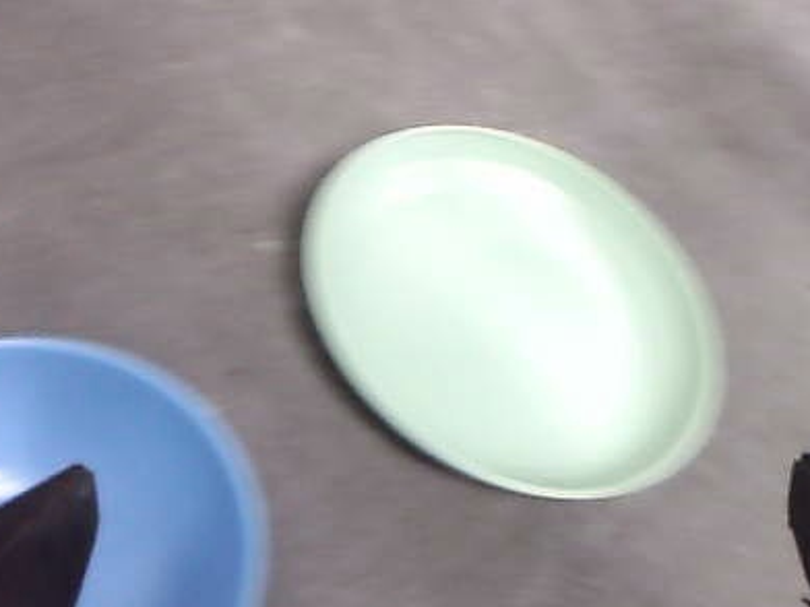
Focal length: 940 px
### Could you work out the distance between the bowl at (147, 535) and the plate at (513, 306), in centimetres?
20.6 centimetres

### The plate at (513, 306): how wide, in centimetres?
21.0 centimetres

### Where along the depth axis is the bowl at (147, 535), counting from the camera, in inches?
12.6 inches

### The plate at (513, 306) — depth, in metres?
0.459 metres

